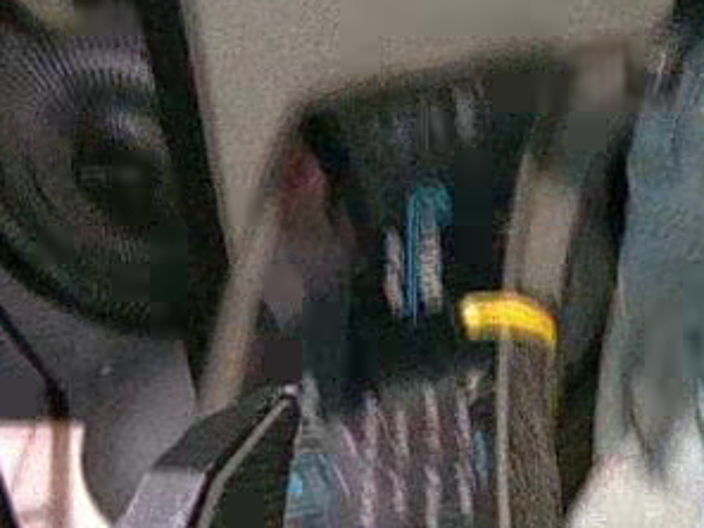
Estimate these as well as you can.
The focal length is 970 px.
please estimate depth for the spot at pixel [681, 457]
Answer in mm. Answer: About 292 millimeters
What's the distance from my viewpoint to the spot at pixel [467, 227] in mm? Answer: About 322 millimeters
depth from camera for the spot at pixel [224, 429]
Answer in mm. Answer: About 99 millimeters
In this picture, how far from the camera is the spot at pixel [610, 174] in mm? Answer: About 340 millimeters
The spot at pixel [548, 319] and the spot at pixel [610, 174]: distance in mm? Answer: About 68 millimeters
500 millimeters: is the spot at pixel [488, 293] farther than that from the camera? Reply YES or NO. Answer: NO
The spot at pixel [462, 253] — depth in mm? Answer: About 314 millimeters
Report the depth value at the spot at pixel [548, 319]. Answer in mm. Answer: About 305 millimeters
